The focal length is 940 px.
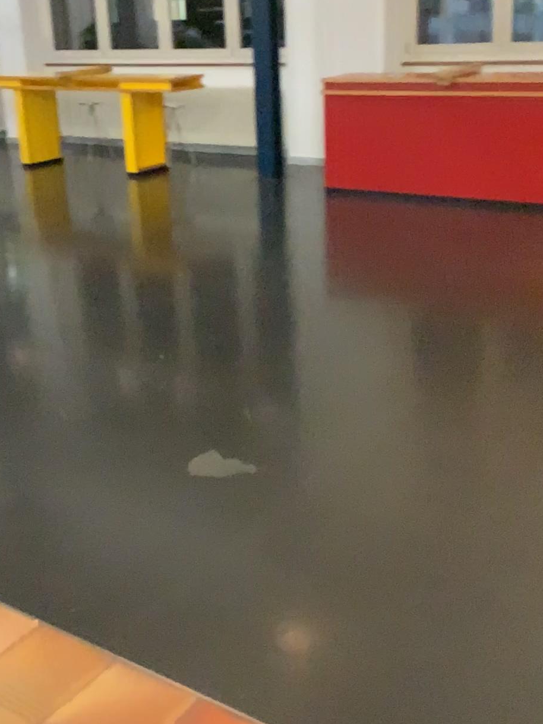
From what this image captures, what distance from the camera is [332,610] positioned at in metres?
2.40

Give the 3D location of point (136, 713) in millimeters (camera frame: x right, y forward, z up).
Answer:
(-292, 2091, -756)

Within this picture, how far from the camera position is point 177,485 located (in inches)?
119

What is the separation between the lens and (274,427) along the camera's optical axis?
342 centimetres

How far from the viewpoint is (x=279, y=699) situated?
2.12 metres

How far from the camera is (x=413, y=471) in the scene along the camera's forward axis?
10.1 feet

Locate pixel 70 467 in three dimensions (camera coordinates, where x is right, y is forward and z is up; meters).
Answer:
(-0.68, 3.17, -0.35)

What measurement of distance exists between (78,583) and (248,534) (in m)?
0.50

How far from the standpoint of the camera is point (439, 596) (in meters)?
2.44

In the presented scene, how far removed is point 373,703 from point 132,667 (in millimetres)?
558

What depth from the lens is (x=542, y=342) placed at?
412cm

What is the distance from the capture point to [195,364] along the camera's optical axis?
157 inches

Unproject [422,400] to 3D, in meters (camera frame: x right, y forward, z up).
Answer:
(0.57, 3.61, -0.14)

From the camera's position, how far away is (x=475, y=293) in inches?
188
